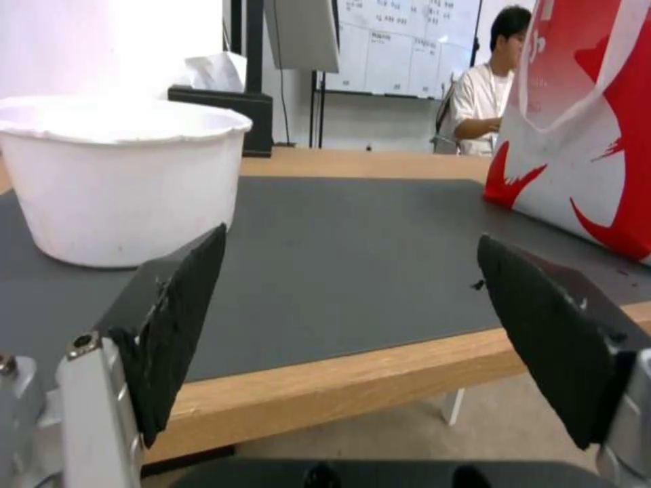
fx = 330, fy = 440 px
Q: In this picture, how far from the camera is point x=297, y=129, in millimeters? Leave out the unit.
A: 2982
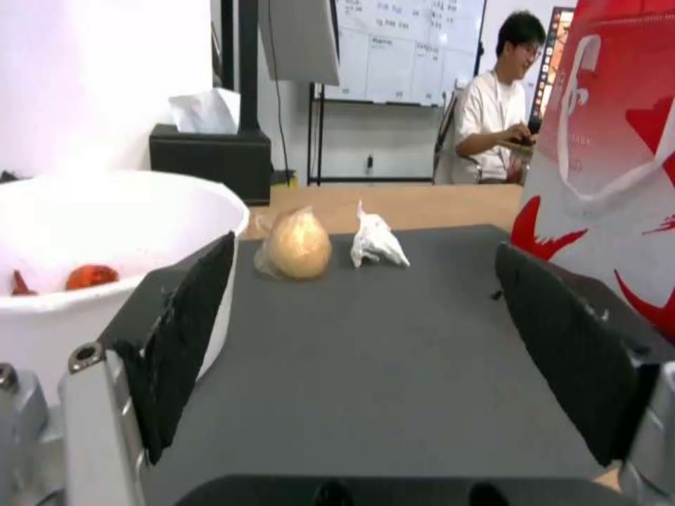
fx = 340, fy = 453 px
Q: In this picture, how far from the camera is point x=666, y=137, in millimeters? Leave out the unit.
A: 341
